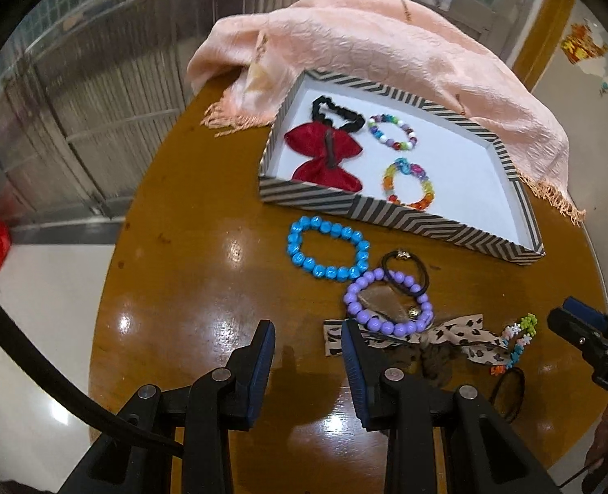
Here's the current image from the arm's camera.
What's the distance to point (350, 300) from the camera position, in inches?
6.8 inches

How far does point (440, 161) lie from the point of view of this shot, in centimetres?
27.7 centimetres

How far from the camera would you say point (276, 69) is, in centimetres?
26.4 centimetres

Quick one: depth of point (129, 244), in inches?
7.5 inches

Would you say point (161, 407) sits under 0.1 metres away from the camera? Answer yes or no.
yes

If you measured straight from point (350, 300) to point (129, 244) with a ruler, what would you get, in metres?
0.198 metres

